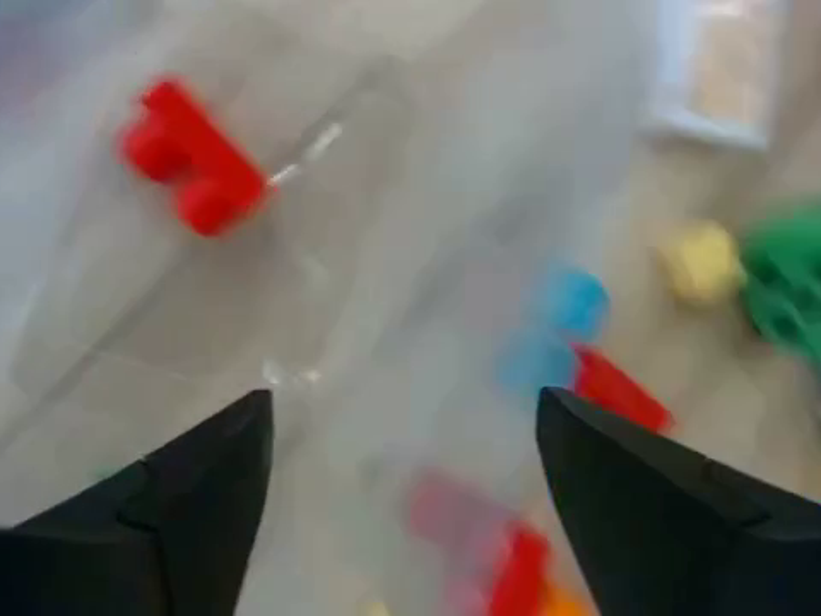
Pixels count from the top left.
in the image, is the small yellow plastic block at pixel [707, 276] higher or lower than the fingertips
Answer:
higher
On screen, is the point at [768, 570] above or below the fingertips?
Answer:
below
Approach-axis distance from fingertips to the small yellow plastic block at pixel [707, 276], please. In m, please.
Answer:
0.208
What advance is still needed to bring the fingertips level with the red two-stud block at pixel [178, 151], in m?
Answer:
0.143
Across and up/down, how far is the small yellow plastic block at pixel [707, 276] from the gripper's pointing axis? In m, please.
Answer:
right: 0.188, then down: 0.032
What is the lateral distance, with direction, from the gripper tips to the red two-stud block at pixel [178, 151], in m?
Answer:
left: 0.087
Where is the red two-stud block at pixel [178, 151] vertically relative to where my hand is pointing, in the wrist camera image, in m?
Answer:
up: 0.040
